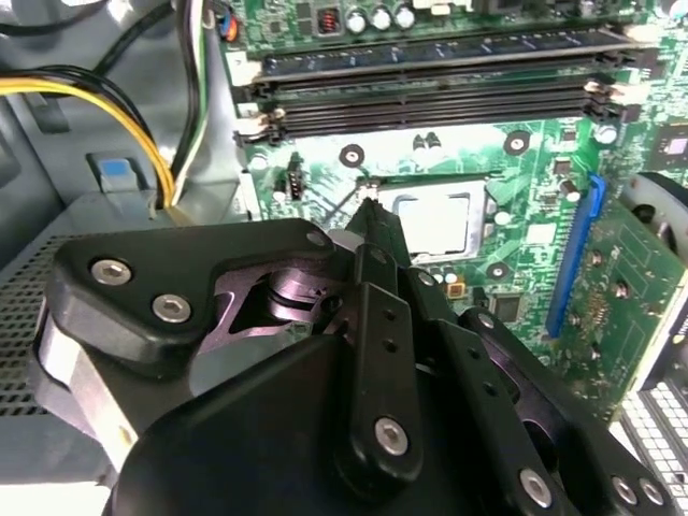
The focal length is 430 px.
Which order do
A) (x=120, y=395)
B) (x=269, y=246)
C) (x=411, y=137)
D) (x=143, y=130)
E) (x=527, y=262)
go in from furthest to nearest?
(x=527, y=262)
(x=411, y=137)
(x=143, y=130)
(x=269, y=246)
(x=120, y=395)

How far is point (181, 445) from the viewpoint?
0.06 meters

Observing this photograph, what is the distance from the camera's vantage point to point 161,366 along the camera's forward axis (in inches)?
2.73

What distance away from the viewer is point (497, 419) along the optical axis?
77 mm

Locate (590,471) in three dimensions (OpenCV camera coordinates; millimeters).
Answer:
(49, 43, 83)

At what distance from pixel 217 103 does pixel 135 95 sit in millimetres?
38

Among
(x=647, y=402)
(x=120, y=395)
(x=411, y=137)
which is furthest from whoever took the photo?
(x=647, y=402)

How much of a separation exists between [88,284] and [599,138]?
20.4cm

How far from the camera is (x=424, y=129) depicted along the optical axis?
0.19 meters

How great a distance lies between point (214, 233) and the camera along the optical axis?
0.10 meters

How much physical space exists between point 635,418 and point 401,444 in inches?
10.36

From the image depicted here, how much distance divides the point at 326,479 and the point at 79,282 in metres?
0.05

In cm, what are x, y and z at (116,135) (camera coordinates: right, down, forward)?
(-11.0, -5.8, 20.6)

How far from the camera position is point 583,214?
20.3cm

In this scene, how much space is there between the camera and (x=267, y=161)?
201 millimetres

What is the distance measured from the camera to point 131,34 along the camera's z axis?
0.17 m

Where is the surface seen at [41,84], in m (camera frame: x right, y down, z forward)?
(-0.092, -0.052, 0.129)

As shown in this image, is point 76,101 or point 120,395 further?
point 76,101

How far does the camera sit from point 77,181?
22.0 centimetres

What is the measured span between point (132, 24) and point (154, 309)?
6.25 inches

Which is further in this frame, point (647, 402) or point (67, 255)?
point (647, 402)

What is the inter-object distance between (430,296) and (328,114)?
99 mm

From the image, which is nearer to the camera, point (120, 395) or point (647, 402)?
point (120, 395)
